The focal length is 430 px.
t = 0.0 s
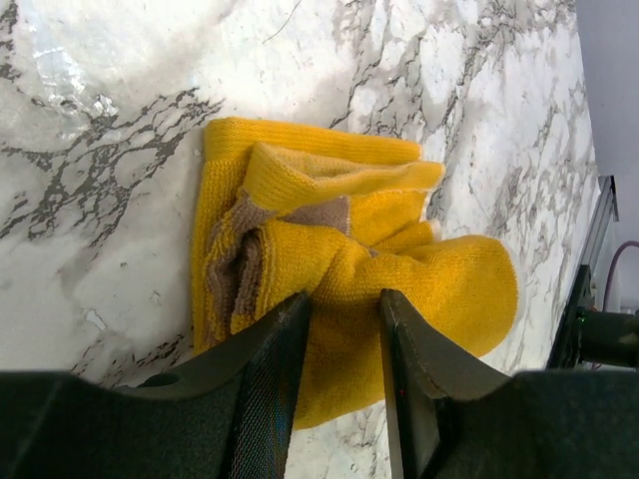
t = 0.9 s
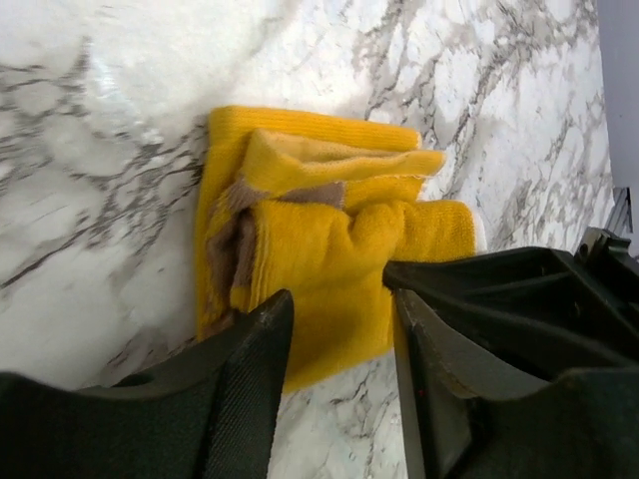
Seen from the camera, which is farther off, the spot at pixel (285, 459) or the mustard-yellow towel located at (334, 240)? The spot at pixel (285, 459), it's more distant.
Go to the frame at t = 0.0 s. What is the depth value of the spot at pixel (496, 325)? The camera is 17.5 cm from the spot at pixel (496, 325).
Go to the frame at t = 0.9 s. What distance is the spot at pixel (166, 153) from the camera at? The depth is 15.1 cm.
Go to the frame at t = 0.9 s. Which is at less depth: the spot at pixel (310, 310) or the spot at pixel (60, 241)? The nearer one is the spot at pixel (60, 241).
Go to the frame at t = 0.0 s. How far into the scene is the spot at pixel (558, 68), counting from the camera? Roughly 46.0 cm.
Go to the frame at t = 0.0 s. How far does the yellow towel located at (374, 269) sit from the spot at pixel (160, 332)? The distance is about 7.1 cm.
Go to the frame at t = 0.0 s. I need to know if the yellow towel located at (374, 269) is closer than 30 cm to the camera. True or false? True
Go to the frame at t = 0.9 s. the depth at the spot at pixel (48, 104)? Looks like 12.8 cm.
